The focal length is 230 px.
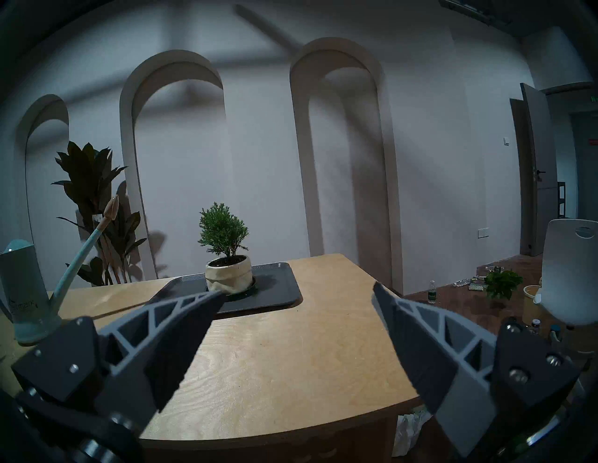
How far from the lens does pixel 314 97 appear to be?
70.92 inches

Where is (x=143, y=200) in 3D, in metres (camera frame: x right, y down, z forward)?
(-1.229, -0.238, 1.727)

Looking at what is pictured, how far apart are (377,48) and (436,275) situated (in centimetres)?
201.8

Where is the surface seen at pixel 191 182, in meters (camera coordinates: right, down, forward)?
(-0.827, -0.376, 1.761)

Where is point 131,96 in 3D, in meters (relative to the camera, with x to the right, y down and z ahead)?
(-1.312, -1.068, 1.561)

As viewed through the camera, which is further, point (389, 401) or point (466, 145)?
point (466, 145)

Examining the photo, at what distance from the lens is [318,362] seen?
0.286m

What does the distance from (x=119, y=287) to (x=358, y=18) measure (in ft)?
7.893

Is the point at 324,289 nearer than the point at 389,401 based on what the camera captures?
No

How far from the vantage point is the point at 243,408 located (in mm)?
221

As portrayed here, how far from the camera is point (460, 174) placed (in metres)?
1.866

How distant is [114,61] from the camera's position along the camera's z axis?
4.496ft

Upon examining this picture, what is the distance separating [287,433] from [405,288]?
6.599 feet

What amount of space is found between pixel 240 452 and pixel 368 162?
2039mm

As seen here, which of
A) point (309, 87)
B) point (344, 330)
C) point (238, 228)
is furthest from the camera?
point (309, 87)

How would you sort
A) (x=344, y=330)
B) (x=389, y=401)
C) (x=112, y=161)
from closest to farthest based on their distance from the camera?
(x=389, y=401) < (x=344, y=330) < (x=112, y=161)

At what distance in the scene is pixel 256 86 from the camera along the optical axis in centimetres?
155.8

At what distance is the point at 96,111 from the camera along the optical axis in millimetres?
1405

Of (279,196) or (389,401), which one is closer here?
(389,401)

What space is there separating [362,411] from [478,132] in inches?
113.86

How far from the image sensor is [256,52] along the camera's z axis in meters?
1.523

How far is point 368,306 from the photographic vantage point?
0.416 metres

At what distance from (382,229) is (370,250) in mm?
219
